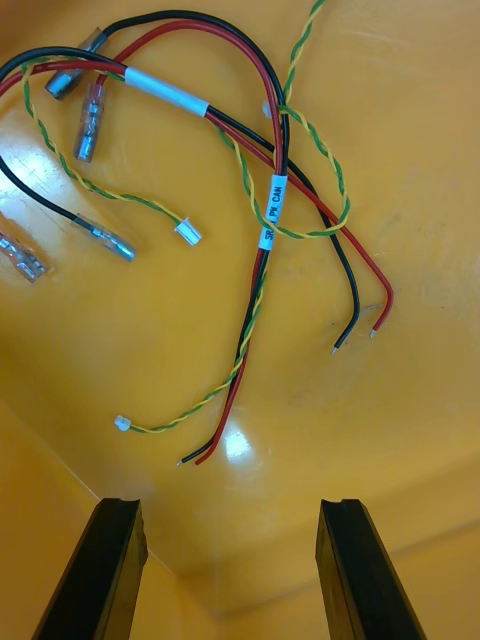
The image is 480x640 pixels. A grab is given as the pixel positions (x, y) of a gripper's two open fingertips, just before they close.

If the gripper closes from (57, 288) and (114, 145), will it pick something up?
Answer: Yes

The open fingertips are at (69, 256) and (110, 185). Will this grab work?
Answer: Yes

